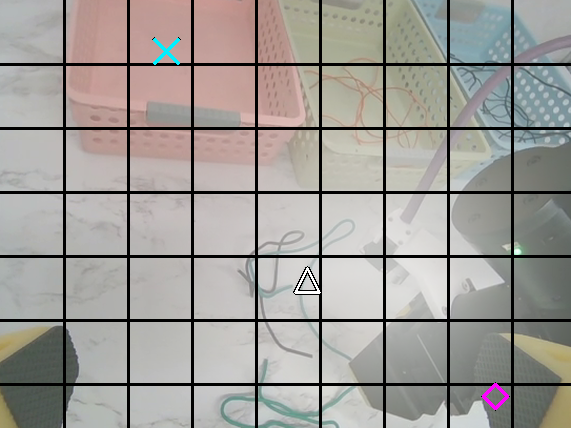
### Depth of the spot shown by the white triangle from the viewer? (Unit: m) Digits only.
0.394

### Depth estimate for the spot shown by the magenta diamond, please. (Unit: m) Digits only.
0.089

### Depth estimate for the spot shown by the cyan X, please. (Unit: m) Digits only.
0.492

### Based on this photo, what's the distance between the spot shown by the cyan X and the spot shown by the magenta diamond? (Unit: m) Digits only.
0.504

